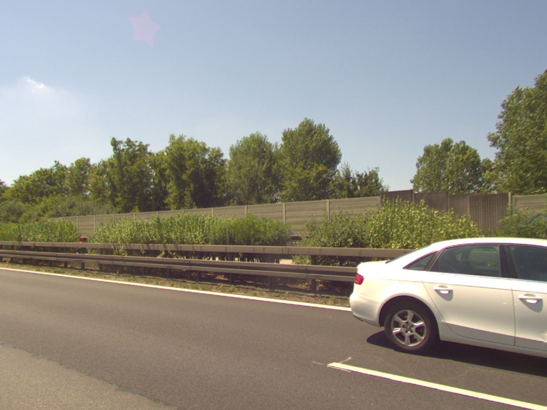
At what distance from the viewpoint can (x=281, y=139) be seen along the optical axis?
51.6 m

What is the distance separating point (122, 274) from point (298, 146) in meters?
38.1

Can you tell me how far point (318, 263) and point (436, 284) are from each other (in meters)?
1.73

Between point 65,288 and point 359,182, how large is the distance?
2956 cm

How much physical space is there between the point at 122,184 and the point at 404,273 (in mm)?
58572

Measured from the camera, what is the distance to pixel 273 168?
167 feet

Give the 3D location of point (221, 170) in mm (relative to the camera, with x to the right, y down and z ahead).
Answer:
(-5934, -3863, 51163)

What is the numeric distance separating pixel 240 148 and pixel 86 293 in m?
41.5

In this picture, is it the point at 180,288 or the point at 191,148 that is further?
the point at 191,148

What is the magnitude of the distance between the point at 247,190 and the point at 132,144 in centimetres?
2336

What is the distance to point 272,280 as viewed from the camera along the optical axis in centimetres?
695

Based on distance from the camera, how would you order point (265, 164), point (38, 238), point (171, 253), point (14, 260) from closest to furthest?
point (171, 253) → point (38, 238) → point (14, 260) → point (265, 164)

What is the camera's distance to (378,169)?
189ft

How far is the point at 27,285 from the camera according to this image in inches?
506

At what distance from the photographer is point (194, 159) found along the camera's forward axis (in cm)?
4929

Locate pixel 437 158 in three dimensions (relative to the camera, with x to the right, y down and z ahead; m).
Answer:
(14.90, -4.12, 42.68)

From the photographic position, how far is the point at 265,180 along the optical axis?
51.6m

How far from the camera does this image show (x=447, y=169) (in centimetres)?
4177

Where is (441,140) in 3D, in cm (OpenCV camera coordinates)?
(1533, -567, 4304)

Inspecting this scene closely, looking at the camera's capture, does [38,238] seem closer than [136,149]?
Yes

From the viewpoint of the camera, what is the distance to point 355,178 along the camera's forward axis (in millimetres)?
37497

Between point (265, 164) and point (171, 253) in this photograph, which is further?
point (265, 164)

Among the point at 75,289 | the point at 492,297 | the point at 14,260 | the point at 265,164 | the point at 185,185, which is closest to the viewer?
the point at 492,297
